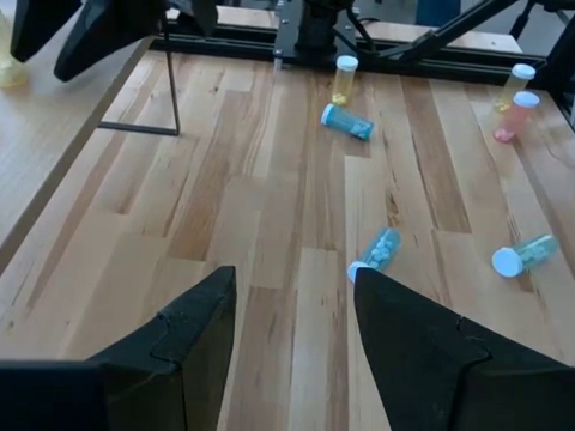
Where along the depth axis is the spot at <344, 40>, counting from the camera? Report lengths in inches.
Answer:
Approximately 22.4 in
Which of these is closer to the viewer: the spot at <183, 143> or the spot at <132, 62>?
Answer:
The spot at <132, 62>
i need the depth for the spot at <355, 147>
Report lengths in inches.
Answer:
Approximately 19.1 in
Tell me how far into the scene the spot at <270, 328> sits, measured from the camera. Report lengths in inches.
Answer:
Approximately 12.7 in
